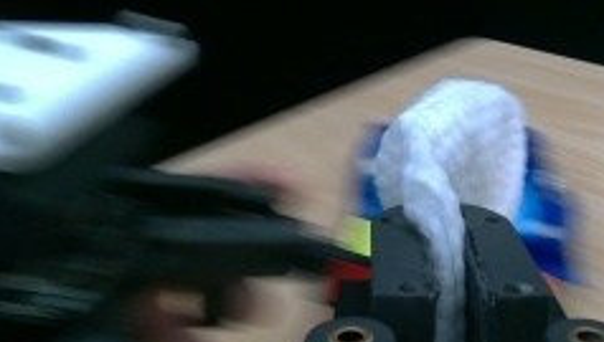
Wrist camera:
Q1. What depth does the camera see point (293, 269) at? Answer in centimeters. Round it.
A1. Roughly 18 cm

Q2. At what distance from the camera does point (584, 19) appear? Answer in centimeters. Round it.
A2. Roughly 129 cm

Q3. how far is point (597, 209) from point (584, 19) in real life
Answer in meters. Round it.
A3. Roughly 1.13 m

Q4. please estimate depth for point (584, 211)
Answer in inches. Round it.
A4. Roughly 14 in

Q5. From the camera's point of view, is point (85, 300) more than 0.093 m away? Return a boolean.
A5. True

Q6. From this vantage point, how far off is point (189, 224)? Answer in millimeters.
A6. Roughly 180 mm

